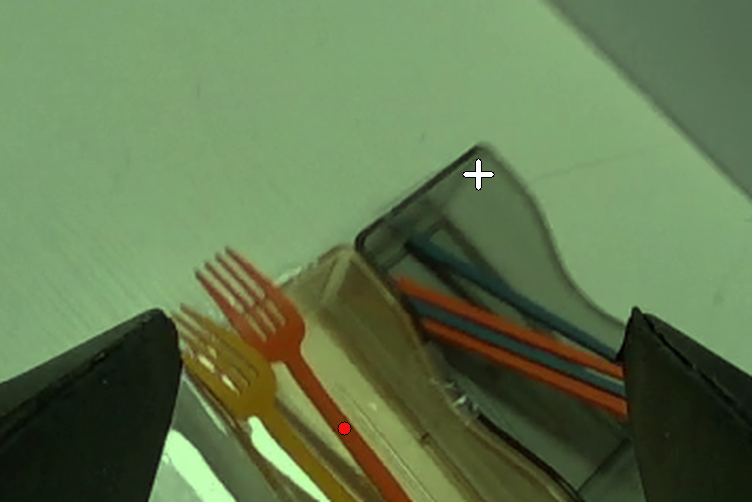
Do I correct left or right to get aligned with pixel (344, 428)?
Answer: left
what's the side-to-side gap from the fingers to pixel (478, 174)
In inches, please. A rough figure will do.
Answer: right 1
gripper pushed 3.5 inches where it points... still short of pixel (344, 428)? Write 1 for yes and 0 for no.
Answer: 0
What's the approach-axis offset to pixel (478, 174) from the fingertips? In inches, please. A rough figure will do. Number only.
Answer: 7
